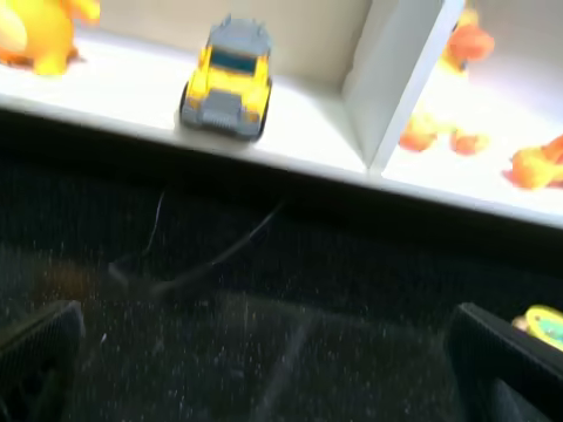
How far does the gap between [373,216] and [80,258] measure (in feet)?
0.997

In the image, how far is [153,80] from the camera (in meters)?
0.336

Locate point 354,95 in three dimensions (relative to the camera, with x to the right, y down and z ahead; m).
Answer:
(0.068, -0.110, 0.369)

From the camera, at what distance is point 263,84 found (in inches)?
10.33

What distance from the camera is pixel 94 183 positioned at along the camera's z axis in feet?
1.149

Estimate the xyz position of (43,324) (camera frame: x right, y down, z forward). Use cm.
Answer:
(-5.4, 2.6, 8.1)

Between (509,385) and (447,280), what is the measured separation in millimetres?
327

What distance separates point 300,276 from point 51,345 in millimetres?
256

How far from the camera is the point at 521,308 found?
377mm

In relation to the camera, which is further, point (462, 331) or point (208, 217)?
point (208, 217)

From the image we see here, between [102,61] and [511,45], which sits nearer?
[102,61]

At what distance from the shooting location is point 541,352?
0.240 ft

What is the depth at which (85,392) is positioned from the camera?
20.2 cm

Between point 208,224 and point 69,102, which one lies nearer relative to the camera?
point 69,102

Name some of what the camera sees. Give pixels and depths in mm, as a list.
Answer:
- rattle drum [557,334]: 334 mm

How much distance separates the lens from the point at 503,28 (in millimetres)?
391

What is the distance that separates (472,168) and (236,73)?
222 millimetres

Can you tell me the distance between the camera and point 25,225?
0.935 feet
